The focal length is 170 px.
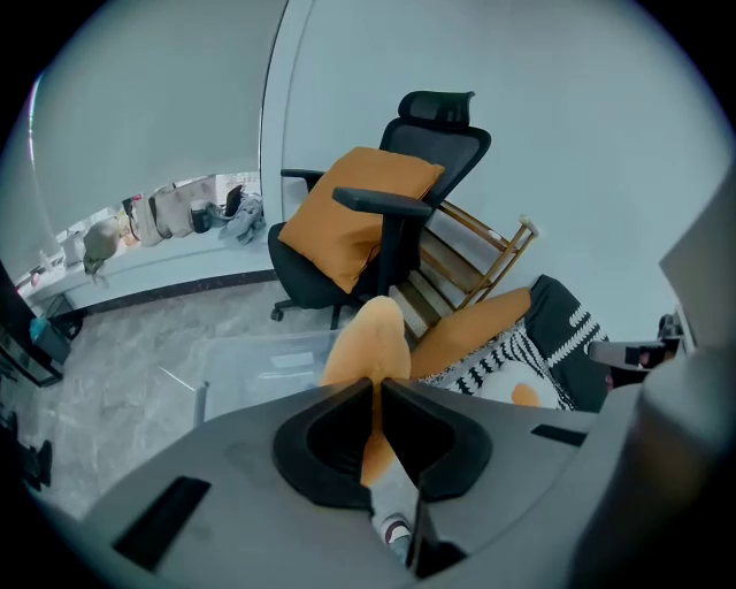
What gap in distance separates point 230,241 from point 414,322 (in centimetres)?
105.8

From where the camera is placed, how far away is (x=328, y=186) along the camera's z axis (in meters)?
0.521

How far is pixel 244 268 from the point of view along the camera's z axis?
0.882 metres

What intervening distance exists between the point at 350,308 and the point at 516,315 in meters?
0.799

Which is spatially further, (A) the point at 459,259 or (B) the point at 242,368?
(A) the point at 459,259

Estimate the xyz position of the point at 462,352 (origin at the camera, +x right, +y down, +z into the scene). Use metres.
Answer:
(0.228, 0.143, 0.395)

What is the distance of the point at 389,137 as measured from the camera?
2.089ft

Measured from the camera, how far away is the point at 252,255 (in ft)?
2.809

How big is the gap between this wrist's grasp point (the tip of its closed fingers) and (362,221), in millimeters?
449

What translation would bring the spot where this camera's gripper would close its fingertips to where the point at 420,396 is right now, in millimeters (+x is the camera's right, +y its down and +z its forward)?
(16, -3, -31)

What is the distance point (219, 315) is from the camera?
2.546 ft

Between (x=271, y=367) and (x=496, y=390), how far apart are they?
28.80 inches

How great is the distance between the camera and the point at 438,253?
843 mm

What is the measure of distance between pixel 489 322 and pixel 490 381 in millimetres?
163

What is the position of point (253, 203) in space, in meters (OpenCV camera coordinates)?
(-0.583, -0.458, 0.702)

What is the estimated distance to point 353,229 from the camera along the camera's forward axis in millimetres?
466

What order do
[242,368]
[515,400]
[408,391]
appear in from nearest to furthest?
[408,391] → [515,400] → [242,368]

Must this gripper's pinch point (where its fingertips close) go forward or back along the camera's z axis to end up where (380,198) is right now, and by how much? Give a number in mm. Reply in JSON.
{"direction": "forward", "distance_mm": 173}

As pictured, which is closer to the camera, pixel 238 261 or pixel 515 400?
pixel 515 400

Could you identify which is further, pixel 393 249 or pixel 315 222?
pixel 315 222

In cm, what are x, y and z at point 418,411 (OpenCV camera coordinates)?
(2.2, 5.4, 7.1)

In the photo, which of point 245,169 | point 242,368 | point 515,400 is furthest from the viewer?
point 245,169

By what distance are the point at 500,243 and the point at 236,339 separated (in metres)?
0.925

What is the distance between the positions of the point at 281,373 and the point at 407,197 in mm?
736

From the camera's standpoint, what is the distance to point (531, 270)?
0.649 m

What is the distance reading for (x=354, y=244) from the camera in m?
0.467

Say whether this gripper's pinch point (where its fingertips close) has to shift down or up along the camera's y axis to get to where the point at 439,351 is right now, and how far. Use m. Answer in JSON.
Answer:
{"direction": "down", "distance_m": 0.084}
